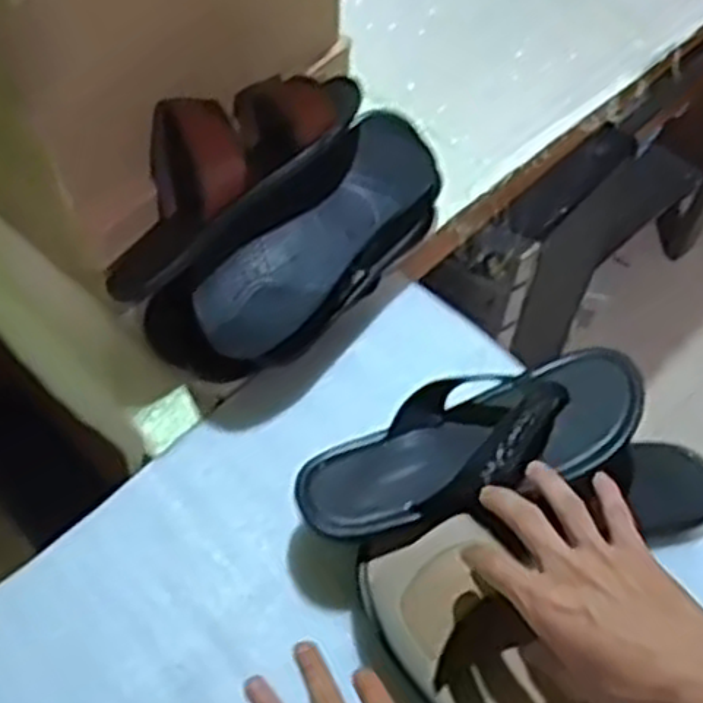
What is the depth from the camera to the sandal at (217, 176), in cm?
78.1
